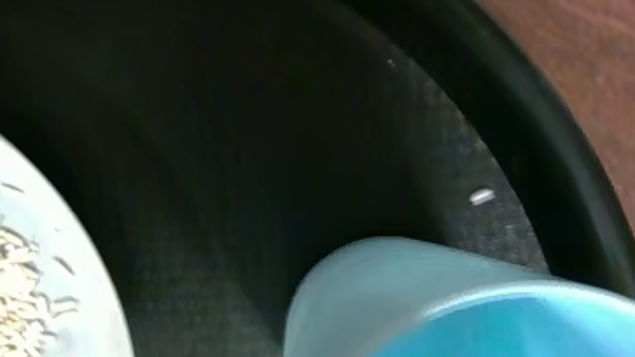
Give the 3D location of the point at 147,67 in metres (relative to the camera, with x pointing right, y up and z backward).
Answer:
(-0.048, 0.031, -0.155)

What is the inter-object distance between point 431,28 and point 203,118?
0.227 ft

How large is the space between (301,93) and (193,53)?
0.107ft

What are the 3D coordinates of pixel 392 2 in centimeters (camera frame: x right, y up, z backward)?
(2.0, 4.9, -16.5)

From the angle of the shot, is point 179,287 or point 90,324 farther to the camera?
point 179,287

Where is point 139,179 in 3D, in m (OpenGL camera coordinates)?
(-0.052, 0.000, -0.159)

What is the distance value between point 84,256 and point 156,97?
4.9 centimetres

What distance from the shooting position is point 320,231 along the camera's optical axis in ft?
0.554

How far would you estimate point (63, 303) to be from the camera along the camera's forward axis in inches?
5.67

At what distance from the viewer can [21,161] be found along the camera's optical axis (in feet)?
0.435

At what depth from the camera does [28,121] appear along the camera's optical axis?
15.0cm

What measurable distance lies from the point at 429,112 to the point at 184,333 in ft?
0.316

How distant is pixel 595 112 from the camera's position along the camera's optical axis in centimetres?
18.3

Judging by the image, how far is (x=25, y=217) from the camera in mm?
139

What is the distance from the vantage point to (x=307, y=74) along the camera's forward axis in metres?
0.163

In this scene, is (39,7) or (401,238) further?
(401,238)

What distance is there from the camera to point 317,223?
0.168 meters

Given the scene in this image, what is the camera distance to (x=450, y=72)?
0.557 feet

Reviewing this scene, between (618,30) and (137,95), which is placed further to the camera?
(618,30)

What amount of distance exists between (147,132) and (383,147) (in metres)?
0.068

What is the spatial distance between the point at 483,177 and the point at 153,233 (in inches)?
3.84
